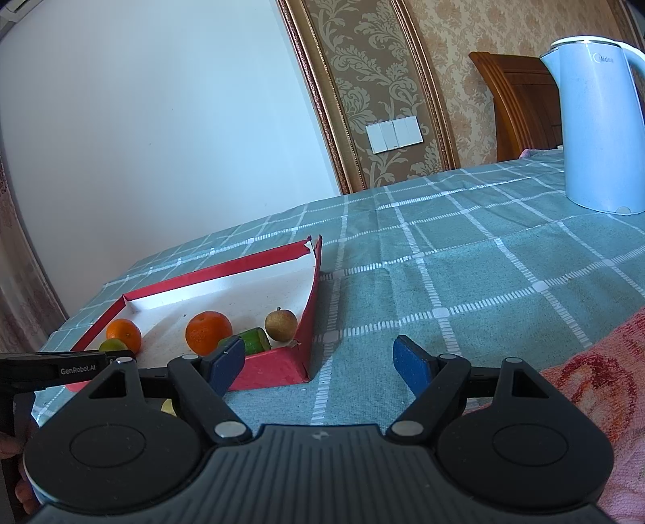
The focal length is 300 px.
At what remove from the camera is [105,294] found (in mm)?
585

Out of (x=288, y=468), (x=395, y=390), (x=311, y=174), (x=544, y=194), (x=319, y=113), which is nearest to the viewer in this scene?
(x=288, y=468)

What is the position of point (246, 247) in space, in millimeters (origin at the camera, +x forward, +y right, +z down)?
(535, -132, -39)

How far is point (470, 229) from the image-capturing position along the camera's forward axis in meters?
0.329

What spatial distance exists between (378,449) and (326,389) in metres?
0.140

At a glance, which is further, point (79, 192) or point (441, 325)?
point (79, 192)

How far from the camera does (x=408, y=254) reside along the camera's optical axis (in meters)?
0.319

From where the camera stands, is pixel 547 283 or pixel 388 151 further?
pixel 388 151

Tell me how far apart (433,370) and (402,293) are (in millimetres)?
167

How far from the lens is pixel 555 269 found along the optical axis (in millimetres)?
206

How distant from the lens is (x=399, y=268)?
0.298m

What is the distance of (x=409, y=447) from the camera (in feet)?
0.164

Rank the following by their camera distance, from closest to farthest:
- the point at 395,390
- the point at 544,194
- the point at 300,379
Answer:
the point at 395,390 < the point at 300,379 < the point at 544,194

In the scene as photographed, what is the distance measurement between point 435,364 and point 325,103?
0.837 metres

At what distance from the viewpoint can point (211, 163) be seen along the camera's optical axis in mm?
867

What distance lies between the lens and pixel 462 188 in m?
0.469

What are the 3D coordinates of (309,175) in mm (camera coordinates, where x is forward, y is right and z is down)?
(929, -30, -298)

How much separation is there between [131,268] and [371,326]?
2.523 ft

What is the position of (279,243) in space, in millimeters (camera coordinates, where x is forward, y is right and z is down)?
(497, -66, -43)

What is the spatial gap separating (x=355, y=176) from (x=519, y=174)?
48.4 centimetres

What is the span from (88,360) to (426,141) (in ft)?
3.198

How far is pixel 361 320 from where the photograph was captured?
0.241 meters

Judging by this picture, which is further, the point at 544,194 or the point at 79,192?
the point at 79,192
